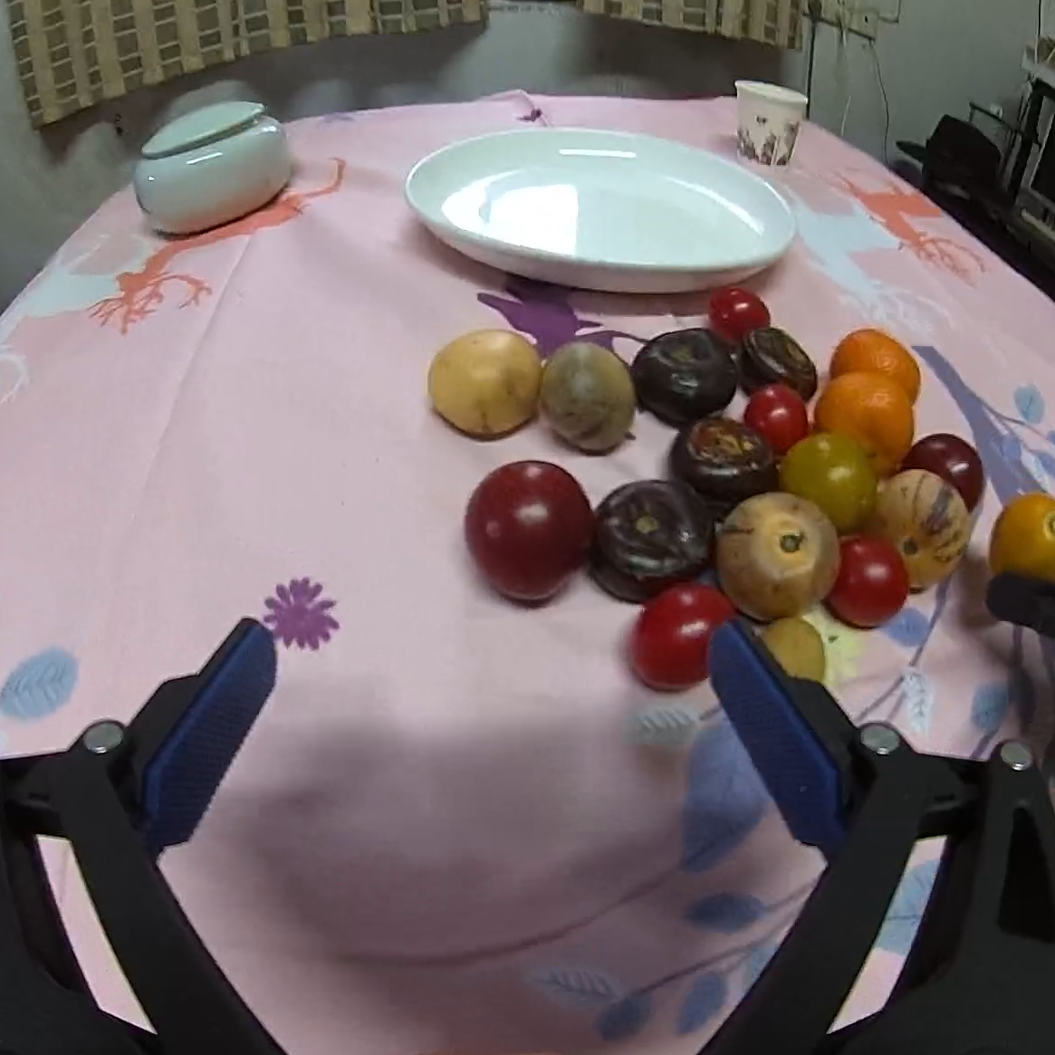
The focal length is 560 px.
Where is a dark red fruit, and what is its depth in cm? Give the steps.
Location: (528, 516)
Edge pixels: (483, 573), (576, 480)
Span in the image = √((576 − 483)² + (573 − 480)²) = 132 px
Actual span ≈ 3.9 cm
Distance from the camera = focal length × actual span ÷ span in the image = 560 × 3.9 ÷ 132 = 16.5 cm
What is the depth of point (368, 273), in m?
0.30
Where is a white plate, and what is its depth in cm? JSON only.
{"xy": [593, 210], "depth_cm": 35.0}
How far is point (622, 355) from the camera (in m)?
0.25
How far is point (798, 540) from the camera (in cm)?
15.0
